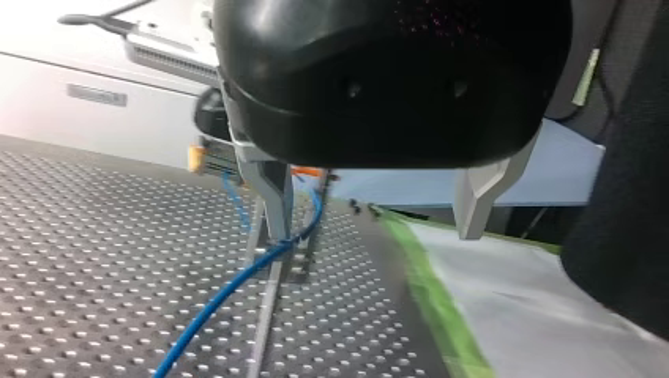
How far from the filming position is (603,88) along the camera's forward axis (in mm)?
1043

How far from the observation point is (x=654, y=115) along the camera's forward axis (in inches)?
25.37

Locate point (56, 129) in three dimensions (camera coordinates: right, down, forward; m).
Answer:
(-0.615, -0.161, 1.043)

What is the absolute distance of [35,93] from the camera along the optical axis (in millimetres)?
1008

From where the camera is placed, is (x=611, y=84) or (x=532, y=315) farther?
(x=611, y=84)

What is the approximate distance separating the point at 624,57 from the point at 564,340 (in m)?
0.764

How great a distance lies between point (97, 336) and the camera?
1.038ft

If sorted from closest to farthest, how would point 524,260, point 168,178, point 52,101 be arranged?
1. point 168,178
2. point 524,260
3. point 52,101

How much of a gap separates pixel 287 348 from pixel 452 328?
0.547 feet

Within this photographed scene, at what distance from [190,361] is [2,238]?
212 millimetres

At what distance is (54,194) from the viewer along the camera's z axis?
498 millimetres

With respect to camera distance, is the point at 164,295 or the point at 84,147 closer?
the point at 164,295

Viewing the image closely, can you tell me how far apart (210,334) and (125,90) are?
855mm

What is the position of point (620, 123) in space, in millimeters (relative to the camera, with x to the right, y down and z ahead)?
(411, -118, 705)

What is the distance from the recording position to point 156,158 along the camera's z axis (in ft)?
3.608

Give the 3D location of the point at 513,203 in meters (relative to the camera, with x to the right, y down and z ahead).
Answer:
(0.277, 0.000, 0.767)

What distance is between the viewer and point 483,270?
1.985 feet

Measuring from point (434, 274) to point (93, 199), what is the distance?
14.97 inches

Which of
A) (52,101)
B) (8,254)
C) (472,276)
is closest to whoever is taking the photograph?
(8,254)

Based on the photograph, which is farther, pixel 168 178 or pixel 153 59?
pixel 168 178

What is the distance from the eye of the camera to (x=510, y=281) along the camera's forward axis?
0.598 meters

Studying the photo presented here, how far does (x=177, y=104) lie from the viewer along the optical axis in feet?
3.505

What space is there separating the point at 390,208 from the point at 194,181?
295mm
